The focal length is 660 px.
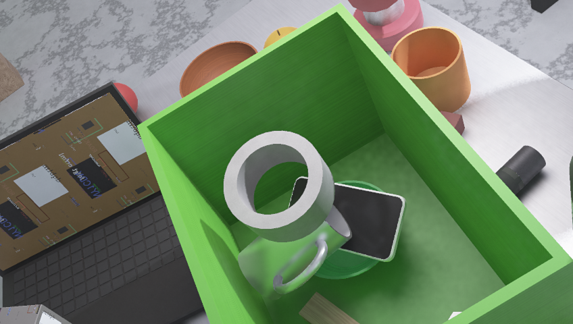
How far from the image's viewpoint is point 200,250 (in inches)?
24.18

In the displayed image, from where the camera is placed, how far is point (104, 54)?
2728 mm

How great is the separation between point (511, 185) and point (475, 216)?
118 millimetres

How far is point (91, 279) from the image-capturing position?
0.893 metres

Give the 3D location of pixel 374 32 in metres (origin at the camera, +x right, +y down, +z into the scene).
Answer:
(0.126, -0.186, 0.942)

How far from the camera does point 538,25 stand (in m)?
1.975

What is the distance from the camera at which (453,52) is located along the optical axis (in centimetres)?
86.4

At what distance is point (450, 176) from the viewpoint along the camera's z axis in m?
0.642

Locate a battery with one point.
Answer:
(521, 168)

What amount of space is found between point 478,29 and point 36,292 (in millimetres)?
1597

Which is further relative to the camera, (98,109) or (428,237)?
(98,109)

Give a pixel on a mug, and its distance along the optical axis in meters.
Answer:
(431,59), 0.893 meters

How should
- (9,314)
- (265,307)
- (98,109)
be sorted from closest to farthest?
(9,314) → (265,307) → (98,109)

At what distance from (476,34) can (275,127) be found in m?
0.336

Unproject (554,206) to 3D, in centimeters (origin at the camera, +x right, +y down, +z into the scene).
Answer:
(29.7, 4.9, 72.8)

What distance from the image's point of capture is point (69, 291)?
35.25 inches

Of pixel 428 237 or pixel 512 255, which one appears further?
pixel 428 237

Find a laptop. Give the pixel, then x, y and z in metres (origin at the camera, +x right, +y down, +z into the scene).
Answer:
(90,220), at (-0.280, 0.083, 0.938)

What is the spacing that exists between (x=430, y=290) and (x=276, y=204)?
0.241m

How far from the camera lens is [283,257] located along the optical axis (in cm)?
69.3
